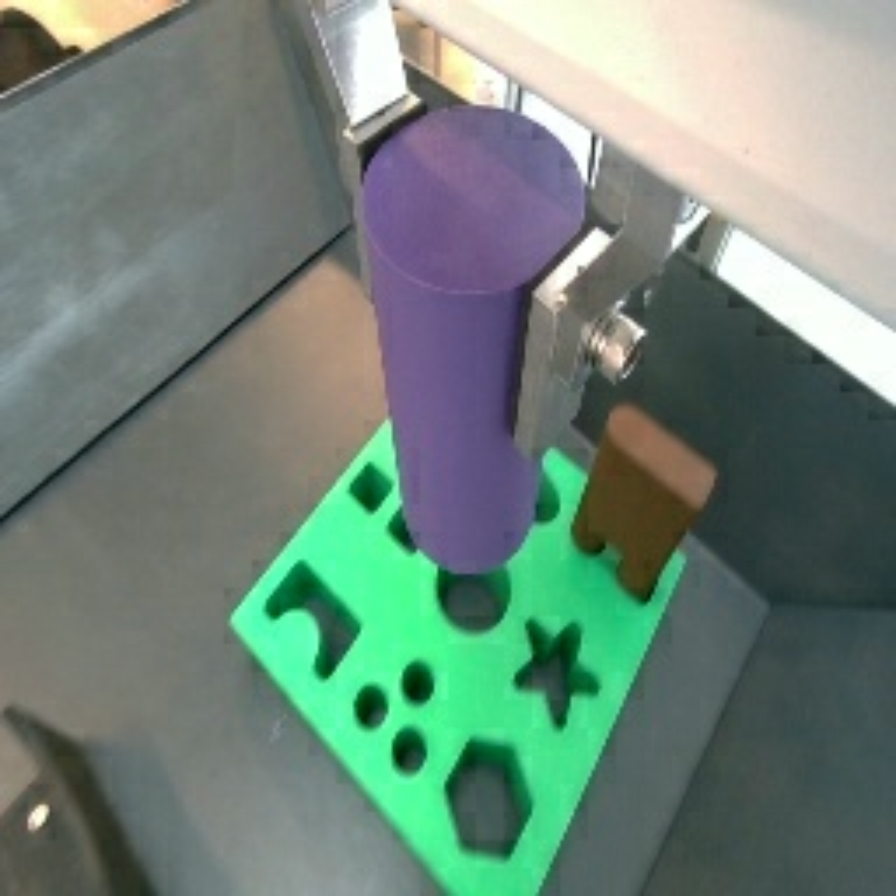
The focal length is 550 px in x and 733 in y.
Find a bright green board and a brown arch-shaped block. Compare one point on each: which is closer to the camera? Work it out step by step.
Bright green board: pixel (603, 666), depth ≈ 35.7 cm
Brown arch-shaped block: pixel (642, 491), depth ≈ 31.8 cm
Depths: 31.8 < 35.7
Answer: brown arch-shaped block
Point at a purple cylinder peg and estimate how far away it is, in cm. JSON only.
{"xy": [456, 386], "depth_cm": 12.7}
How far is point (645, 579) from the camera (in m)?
0.358
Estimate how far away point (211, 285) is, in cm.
52.9
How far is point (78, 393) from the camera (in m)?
0.473
